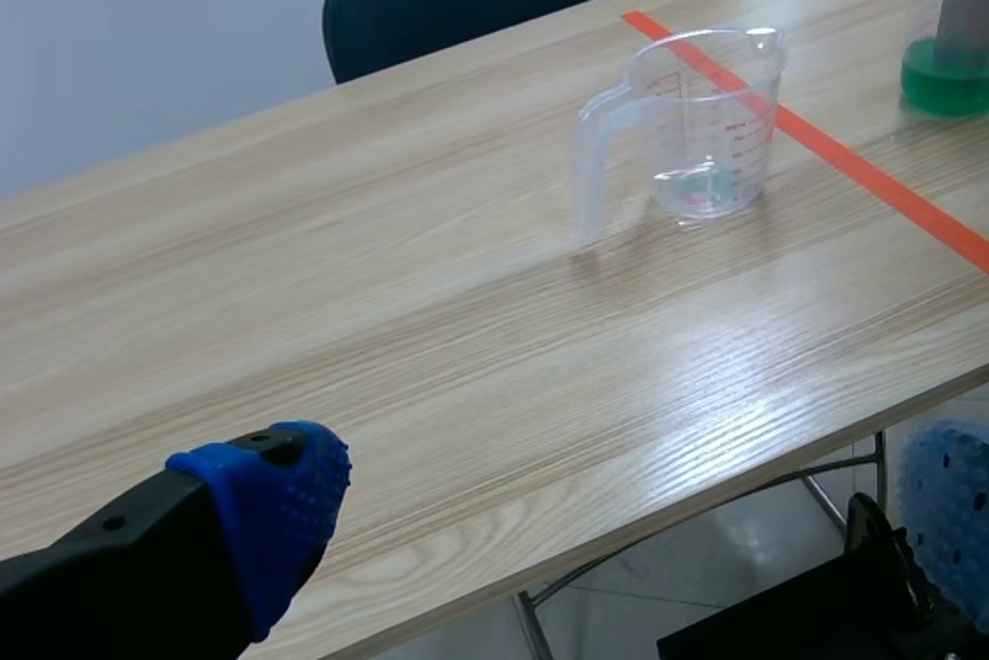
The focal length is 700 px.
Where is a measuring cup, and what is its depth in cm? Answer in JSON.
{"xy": [728, 104], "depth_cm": 37.8}
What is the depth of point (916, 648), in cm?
46.5
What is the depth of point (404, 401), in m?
0.383
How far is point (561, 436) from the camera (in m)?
0.349
